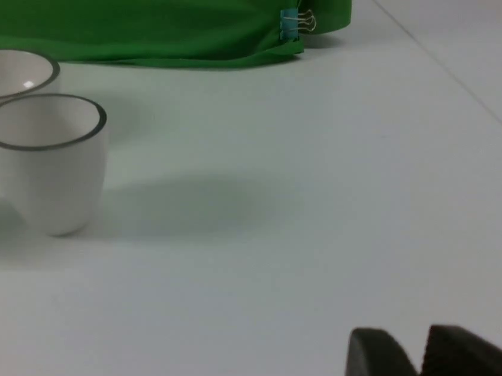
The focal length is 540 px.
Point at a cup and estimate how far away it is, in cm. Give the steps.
Position in the image: (43, 132)
Edge pixels: (41, 94), (46, 233)
Size in the image = √((46 − 41)² + (233 − 94)²) = 139 px
True size ≈ 9.5 cm
Distance = focal length × true size ÷ size in the image = 540 × 9.5 ÷ 139 = 36.9 cm
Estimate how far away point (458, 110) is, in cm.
55.2
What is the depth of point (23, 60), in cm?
49.8
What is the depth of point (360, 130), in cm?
51.3
